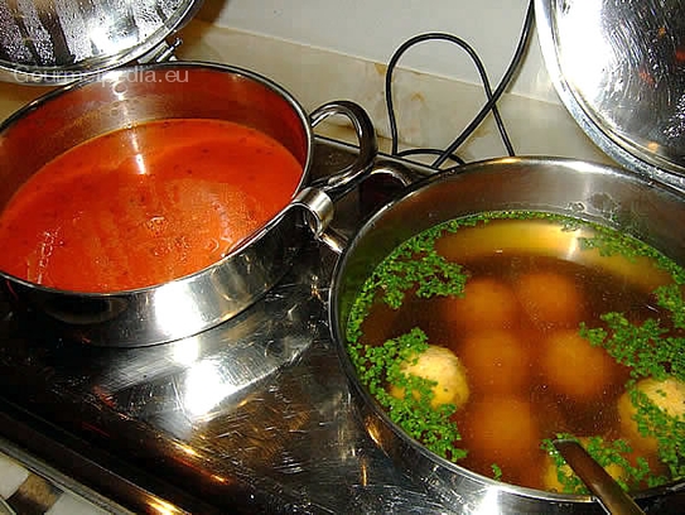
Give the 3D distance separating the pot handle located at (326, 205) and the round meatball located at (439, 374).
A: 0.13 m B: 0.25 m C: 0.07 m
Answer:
A
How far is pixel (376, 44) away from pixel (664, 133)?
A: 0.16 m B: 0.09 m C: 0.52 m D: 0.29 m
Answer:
D
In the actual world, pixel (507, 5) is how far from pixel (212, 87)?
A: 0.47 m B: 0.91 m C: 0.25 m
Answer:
C
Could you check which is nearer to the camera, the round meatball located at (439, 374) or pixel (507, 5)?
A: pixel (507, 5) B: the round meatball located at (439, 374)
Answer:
B
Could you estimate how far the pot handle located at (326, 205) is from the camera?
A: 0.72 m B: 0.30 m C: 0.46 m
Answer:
A
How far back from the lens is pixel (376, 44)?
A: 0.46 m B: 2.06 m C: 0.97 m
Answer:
C
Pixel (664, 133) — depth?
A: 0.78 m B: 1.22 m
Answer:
A
